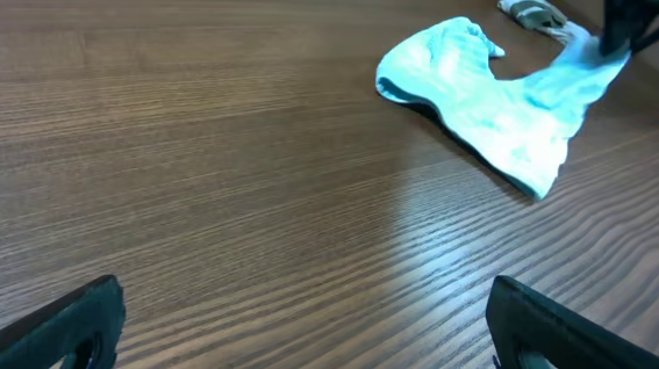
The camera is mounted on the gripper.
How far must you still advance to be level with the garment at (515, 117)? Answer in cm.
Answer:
~30.0 centimeters
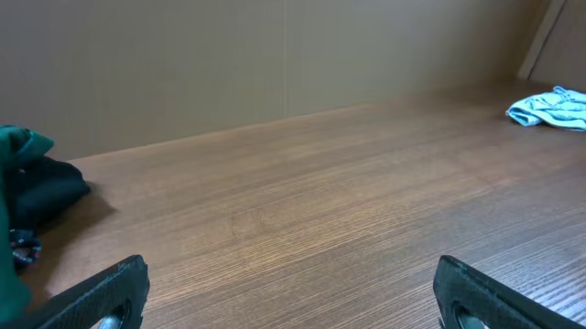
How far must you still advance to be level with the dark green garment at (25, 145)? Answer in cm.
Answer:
~25.1 centimeters
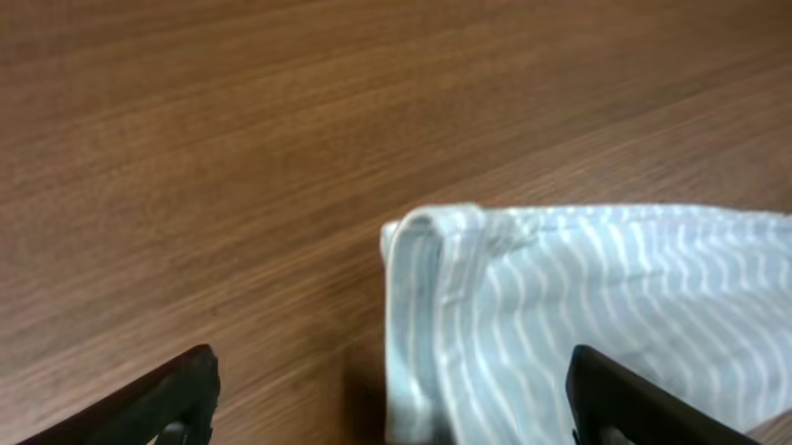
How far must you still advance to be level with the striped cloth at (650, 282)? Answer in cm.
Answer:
~8.5 centimeters
